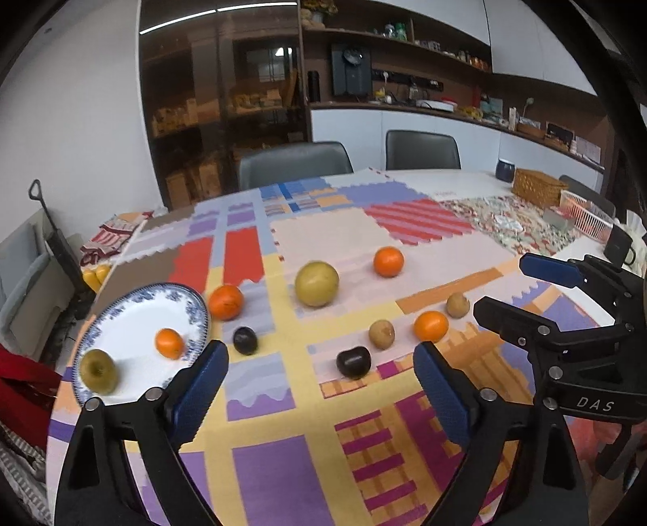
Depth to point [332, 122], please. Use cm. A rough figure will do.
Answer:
105 centimeters
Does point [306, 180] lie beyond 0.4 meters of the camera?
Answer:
yes
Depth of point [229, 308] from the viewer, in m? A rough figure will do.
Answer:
0.25 meters
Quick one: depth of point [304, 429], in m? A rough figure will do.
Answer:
0.17 meters
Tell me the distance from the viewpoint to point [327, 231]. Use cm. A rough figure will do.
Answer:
43 centimeters
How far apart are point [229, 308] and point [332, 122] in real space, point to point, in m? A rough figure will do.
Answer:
1.13 meters
